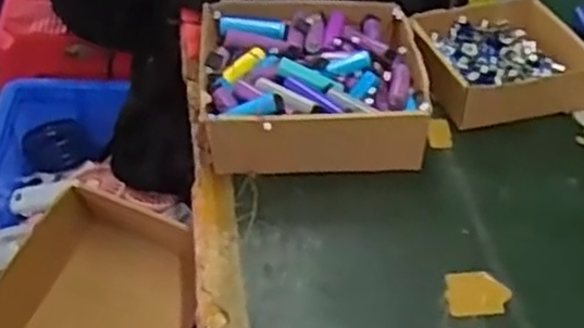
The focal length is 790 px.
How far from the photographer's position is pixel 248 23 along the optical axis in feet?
2.632

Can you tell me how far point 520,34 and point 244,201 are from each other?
15.26 inches

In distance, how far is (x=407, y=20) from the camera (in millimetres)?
834

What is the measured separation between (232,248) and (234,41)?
0.229 m

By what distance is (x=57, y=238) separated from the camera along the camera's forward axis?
2.783 feet

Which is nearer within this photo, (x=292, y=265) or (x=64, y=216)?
(x=292, y=265)

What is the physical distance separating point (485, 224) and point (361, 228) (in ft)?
0.366

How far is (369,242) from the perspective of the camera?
66.1cm

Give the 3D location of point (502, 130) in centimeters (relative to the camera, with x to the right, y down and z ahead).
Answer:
(21.6, -3.4, 79.6)

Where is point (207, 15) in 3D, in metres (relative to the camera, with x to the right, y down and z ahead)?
(-0.086, -0.152, 0.814)

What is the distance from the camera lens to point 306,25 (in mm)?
806

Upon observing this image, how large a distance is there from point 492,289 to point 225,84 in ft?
0.989

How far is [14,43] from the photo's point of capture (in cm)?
129.5

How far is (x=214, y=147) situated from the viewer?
699 millimetres

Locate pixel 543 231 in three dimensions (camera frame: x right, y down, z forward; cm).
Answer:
(22.1, 6.0, 68.0)

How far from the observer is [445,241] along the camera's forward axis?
670 millimetres

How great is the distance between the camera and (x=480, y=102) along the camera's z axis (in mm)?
770

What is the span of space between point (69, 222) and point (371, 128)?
1.185 feet

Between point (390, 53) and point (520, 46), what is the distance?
16.1 centimetres
